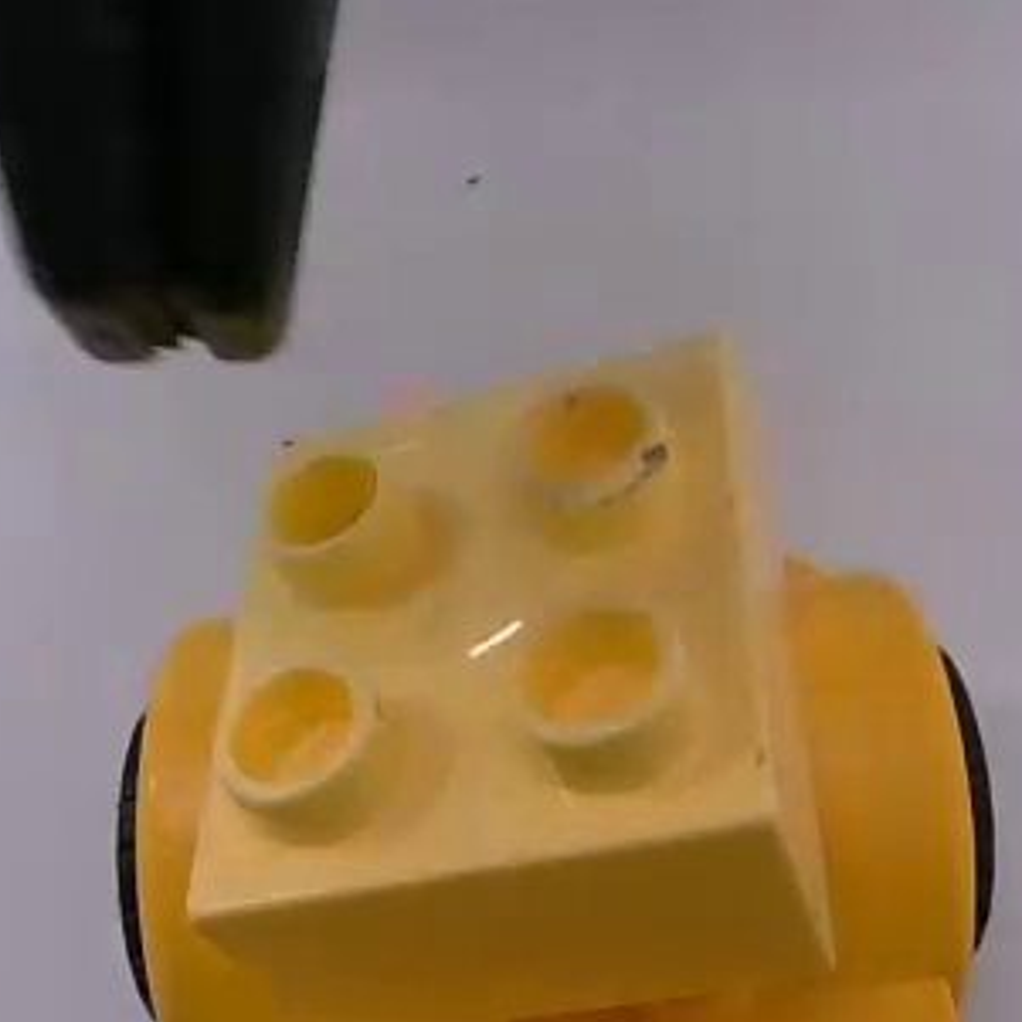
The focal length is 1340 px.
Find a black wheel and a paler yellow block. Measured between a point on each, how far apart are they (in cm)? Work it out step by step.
Black wheel: pixel (962, 711), depth ≈ 9.5 cm
Paler yellow block: pixel (511, 789), depth ≈ 7.1 cm
Offset in the image plane ≈ 3.1 cm
Depth offset = 9.5 − 7.1 = 2.4 cm
Straight-line distance = √(offset in the image plane² + depth offset²) = √(3.1² + 2.4²) = 3.9 cm
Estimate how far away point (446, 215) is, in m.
0.19
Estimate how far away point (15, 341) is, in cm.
17.3
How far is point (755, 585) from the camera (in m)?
0.07
